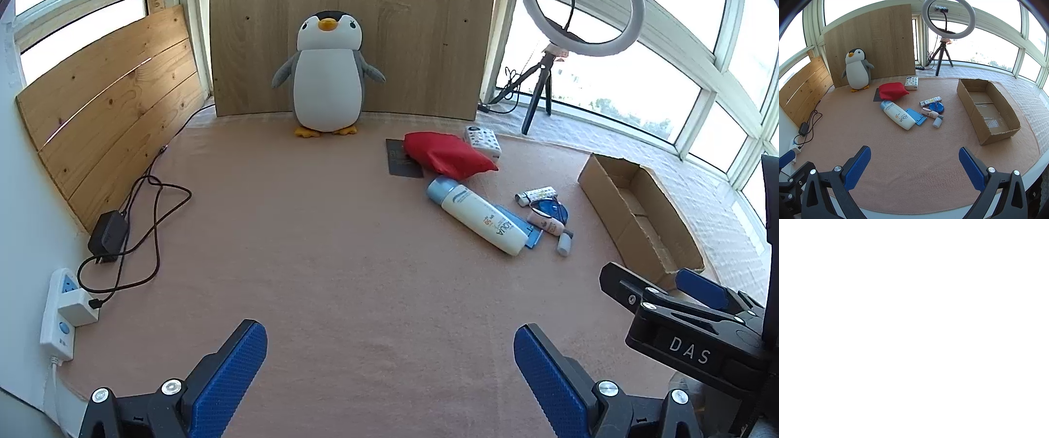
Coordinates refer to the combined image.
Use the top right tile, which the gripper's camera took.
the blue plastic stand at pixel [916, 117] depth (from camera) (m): 0.33
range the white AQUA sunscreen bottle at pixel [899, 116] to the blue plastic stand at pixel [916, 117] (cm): 6
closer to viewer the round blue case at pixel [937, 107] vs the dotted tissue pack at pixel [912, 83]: round blue case
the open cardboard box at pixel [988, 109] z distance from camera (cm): 33
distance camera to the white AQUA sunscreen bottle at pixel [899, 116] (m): 0.31
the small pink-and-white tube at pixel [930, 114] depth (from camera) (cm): 33
